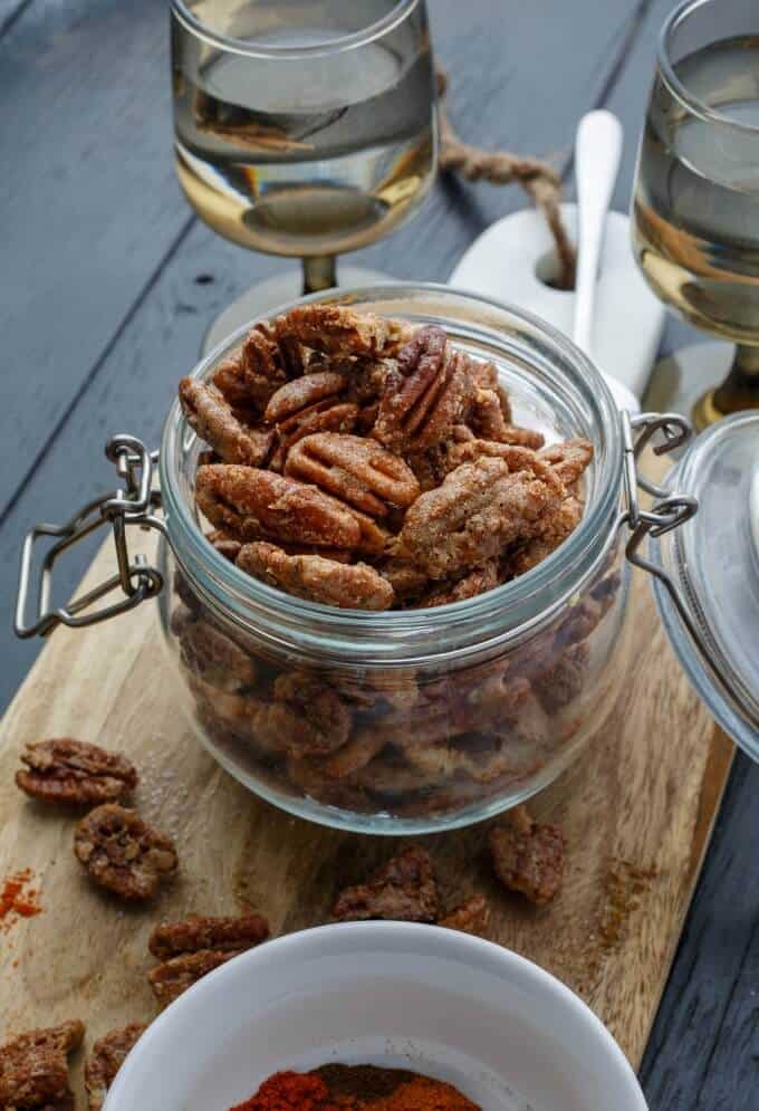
The real width of the wire bail clasp at (87,524) is roughly 0.030 m.
The real width of the glass jar at (405,667) is roughly 0.118 m.
For the glass jar rim at (412,620), the width is 0.093 m.
To fit around the pile of pecans in jar at (383,533), the fingers should spread 0.090 m.
The longest visible dimension of the glazed pecan at (274,508) is 0.036 m.
In the real scene, the wire bail clasp at (87,524) and the glass jar at (405,667) are separated by 0.093 m, point to point.
